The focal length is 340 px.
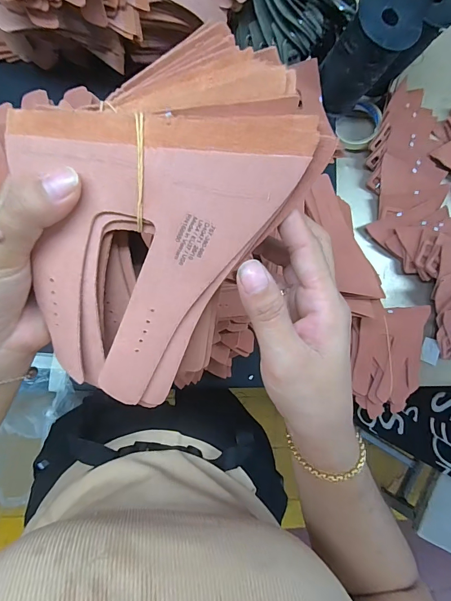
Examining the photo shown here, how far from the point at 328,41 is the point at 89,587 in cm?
77.3

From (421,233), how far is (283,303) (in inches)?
22.94

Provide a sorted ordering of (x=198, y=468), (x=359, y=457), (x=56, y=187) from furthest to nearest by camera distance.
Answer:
(x=198, y=468) → (x=359, y=457) → (x=56, y=187)

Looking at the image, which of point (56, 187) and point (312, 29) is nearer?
point (56, 187)

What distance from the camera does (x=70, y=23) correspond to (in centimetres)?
44.8

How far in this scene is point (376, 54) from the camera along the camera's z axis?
49.9cm

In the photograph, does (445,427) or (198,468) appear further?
(445,427)

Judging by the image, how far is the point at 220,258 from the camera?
188 mm

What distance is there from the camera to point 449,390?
821mm

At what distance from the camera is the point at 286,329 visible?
17.7 cm

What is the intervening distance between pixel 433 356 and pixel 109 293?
2.156ft

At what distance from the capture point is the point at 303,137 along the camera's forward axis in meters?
0.171

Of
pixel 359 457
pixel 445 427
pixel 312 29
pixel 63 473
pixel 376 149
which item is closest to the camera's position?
pixel 359 457

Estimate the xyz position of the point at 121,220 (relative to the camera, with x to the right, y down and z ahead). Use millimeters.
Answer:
(-54, -42, 178)

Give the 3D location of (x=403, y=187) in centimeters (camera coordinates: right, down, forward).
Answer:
(33.5, -21.2, 64.8)

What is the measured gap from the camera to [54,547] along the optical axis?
19.4 cm

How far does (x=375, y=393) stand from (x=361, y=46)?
1.820 feet

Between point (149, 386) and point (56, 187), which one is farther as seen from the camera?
point (149, 386)

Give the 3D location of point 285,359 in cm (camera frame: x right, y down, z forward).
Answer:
(3.1, 3.0, 17.8)

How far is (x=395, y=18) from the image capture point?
1.577 feet

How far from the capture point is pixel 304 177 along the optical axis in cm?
18.3

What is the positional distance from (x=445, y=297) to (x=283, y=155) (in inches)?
23.94

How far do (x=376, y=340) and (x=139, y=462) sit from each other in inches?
17.98
